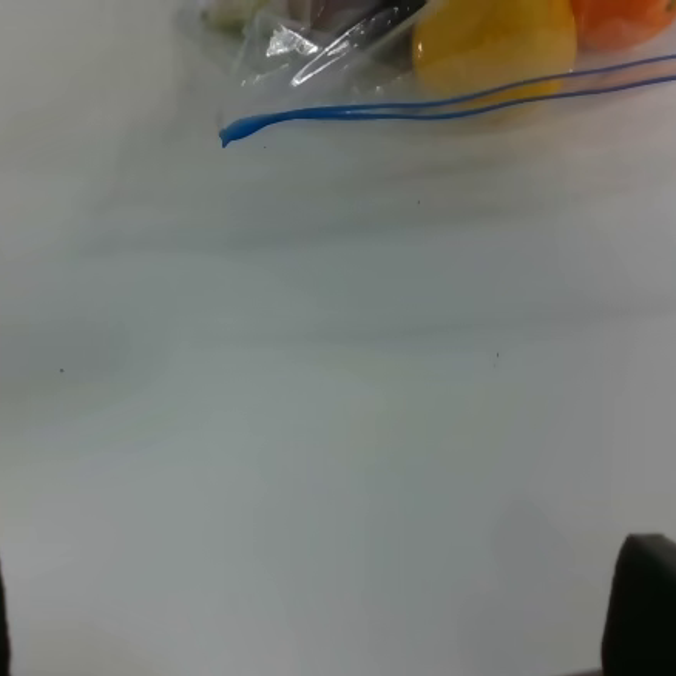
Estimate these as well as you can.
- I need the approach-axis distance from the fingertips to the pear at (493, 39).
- 38.2 centimeters
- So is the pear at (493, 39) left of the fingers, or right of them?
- right
